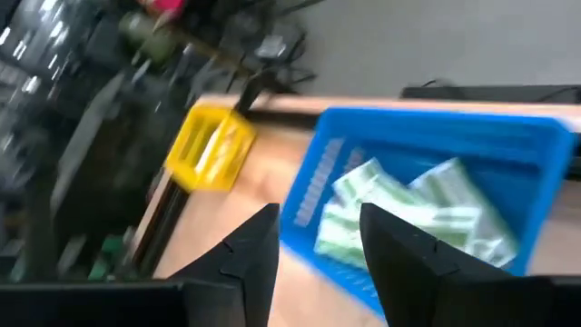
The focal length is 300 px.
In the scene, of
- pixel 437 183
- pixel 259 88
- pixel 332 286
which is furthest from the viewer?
pixel 259 88

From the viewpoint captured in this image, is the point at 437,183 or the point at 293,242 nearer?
the point at 437,183

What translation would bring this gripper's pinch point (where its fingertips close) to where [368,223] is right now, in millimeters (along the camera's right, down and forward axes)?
(13, 1, -14)

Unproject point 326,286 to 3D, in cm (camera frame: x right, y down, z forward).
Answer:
(2.5, 10.2, 24.5)

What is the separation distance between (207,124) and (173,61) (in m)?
2.836

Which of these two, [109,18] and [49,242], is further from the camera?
[109,18]

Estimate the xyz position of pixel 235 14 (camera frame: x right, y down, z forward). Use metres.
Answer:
(-0.402, -0.992, 1.943)

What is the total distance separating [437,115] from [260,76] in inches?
11.80

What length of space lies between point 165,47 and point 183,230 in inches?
110.11

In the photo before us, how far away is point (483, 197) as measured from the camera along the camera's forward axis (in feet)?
0.572

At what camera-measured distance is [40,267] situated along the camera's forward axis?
45.6 centimetres

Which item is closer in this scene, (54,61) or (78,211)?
(78,211)

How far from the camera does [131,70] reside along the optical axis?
2.857 metres

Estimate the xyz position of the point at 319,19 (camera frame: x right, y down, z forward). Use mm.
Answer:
(167, -1050, 2124)

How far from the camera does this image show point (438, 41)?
1313 millimetres

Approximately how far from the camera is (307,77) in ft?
6.411

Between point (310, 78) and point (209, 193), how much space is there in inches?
62.68

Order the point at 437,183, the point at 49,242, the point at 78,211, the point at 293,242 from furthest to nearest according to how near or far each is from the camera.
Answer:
the point at 78,211
the point at 49,242
the point at 293,242
the point at 437,183

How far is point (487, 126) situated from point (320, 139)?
11.6 centimetres

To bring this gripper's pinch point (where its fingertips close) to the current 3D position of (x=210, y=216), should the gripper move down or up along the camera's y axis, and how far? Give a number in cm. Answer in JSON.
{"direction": "down", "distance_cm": 5.8}

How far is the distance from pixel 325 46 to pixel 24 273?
1.869 metres

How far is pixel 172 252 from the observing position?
1.572ft

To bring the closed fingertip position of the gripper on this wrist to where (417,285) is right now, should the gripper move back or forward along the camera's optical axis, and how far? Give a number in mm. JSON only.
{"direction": "back", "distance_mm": 43}

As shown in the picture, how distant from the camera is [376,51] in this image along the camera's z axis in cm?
157.5

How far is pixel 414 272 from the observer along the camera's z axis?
0.221 feet

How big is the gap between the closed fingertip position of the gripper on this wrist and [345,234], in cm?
9.9

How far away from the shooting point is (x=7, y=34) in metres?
2.351
